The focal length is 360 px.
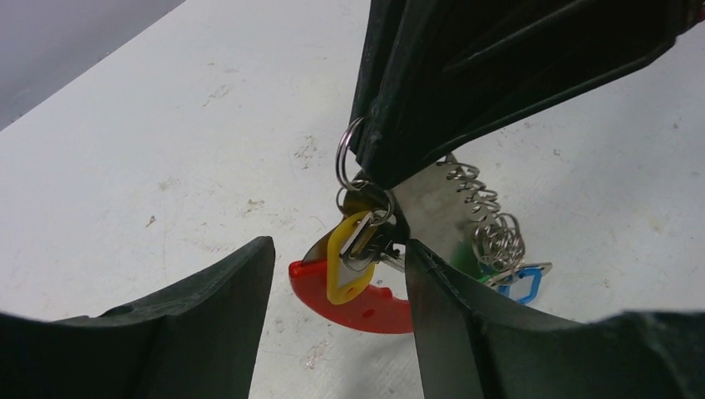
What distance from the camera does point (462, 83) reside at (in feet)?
0.293

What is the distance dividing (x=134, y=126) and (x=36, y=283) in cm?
17.7

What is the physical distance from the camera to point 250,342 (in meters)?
0.117

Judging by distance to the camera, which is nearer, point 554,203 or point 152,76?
point 554,203

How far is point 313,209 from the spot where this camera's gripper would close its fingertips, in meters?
0.148

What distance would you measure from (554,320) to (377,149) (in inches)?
2.24

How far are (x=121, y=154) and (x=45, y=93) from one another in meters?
0.207

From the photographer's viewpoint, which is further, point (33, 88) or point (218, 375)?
point (33, 88)

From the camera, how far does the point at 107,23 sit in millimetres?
497

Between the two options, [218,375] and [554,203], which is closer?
[218,375]

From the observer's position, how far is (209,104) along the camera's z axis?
38.6 cm

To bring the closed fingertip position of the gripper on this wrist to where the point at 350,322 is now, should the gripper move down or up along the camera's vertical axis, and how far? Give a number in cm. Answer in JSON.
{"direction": "down", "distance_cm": 3.7}

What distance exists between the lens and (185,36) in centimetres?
46.4

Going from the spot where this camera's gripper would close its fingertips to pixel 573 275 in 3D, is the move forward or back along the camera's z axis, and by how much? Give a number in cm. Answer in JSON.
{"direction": "forward", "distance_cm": 8.3}

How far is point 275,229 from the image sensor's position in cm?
29.1

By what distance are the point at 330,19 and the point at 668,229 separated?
382mm

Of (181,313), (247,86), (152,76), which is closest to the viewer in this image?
(181,313)

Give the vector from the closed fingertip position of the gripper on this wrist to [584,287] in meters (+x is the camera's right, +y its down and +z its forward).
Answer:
(0.155, 0.036, 0.079)

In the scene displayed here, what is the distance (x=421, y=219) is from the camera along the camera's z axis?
5.34 inches

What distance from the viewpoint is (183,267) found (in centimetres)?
28.9

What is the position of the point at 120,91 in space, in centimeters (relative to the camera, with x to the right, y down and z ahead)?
(-27.6, -13.6, 42.9)

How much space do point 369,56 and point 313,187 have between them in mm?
211

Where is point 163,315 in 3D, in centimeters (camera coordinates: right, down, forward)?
(-3.6, 2.1, 6.9)

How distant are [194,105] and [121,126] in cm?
8.6

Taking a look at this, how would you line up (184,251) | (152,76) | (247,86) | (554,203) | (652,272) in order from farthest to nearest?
(152,76) > (247,86) > (184,251) > (554,203) > (652,272)

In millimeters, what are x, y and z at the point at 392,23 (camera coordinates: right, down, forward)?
(11, -47, 93)

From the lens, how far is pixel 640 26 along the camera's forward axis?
3.22 inches
